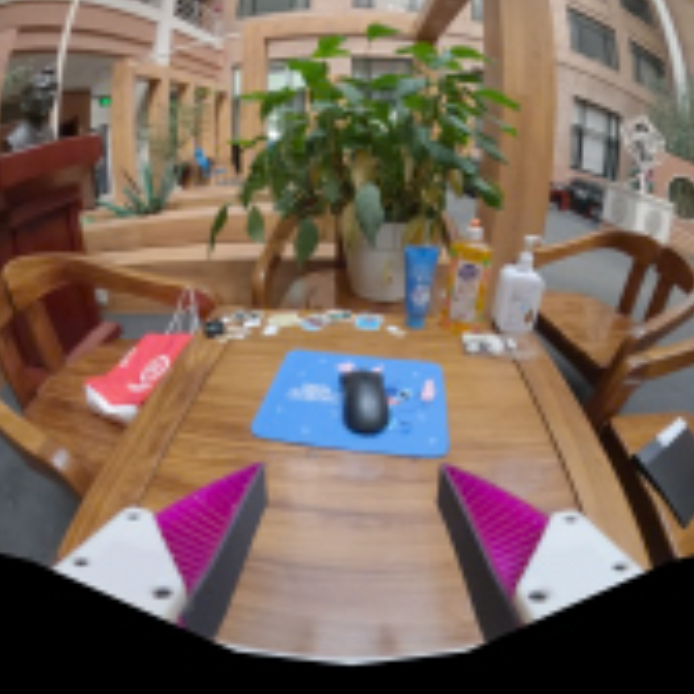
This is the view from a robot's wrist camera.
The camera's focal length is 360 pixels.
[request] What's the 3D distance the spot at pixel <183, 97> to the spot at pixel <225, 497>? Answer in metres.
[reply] 7.37 meters
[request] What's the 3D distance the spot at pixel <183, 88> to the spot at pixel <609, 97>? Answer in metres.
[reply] 8.67 meters
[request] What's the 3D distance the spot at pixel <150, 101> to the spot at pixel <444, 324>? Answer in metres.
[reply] 6.37 meters
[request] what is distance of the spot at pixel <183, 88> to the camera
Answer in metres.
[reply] 4.83 meters
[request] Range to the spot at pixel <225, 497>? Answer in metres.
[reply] 0.13 meters
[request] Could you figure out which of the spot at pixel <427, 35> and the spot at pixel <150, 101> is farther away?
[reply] The spot at pixel <150, 101>
